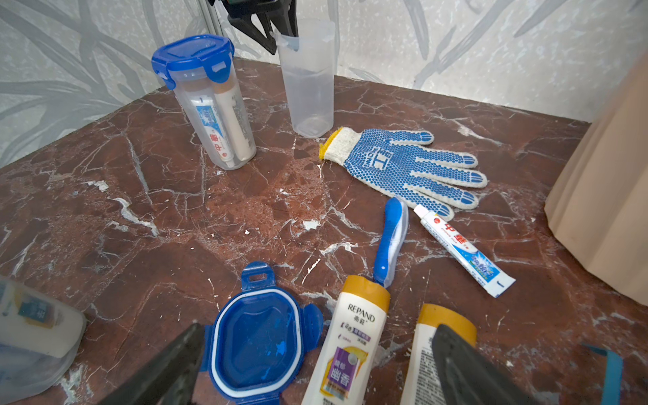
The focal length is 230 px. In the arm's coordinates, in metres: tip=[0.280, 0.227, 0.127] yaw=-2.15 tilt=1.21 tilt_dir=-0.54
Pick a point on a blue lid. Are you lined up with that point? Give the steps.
Blue lid: at (206, 51)
Where the gripper would land, going straight down: (329, 373)
Offset right in the image ≈ -0.121 m
Offset up in the image ≈ 0.254 m
Image right, in the arm's axes = (cos(yaw), sin(yaw)) = (cos(-2.15), sin(-2.15)) = (-0.547, -0.837)
Image up, in the arm's axes = (-sin(yaw), cos(yaw)) = (0.837, -0.547)
Move = offset right * image right + offset up * image up = -0.121 * (-0.547, -0.837) + 0.254 * (0.837, -0.547) = (0.279, -0.038) m
New position = tip + move = (0.280, 0.227) + (0.279, -0.038) = (0.559, 0.189) m
Distance to move = sqrt(0.279^2 + (-0.038)^2) = 0.282 m
Lined up (within 0.02 m)? 0.282 >= 0.02, so no
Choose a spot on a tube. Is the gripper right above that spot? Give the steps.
Tube: at (482, 269)
Where the gripper would land, going straight down: (329, 373)
Offset right in the image ≈ 0.149 m
Offset up in the image ≈ 0.081 m
Image right, in the arm's axes = (cos(yaw), sin(yaw)) = (cos(-2.15), sin(-2.15)) = (-0.547, -0.837)
Image up, in the arm's axes = (-sin(yaw), cos(yaw)) = (0.837, -0.547)
Move = offset right * image right + offset up * image up = 0.149 * (-0.547, -0.837) + 0.081 * (0.837, -0.547) = (-0.014, -0.169) m
New position = tip + move = (0.280, 0.227) + (-0.014, -0.169) = (0.266, 0.058) m
Distance to move = sqrt((-0.014)^2 + (-0.169)^2) = 0.170 m
Lined up (within 0.02 m)? 0.170 >= 0.02, so no
